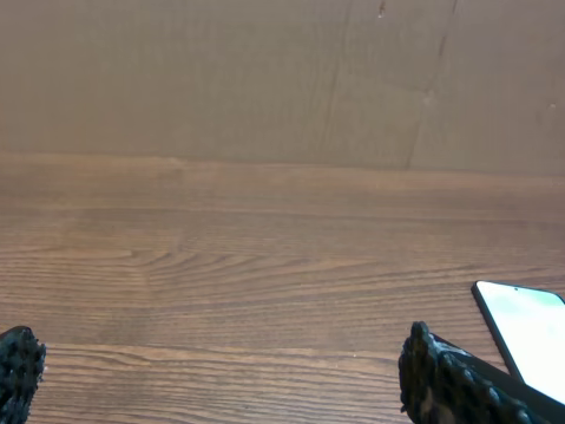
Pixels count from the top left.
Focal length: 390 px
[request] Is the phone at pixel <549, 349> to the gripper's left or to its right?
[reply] right
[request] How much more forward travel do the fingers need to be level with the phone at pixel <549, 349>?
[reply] 16 centimetres
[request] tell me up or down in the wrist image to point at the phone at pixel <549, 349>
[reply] down
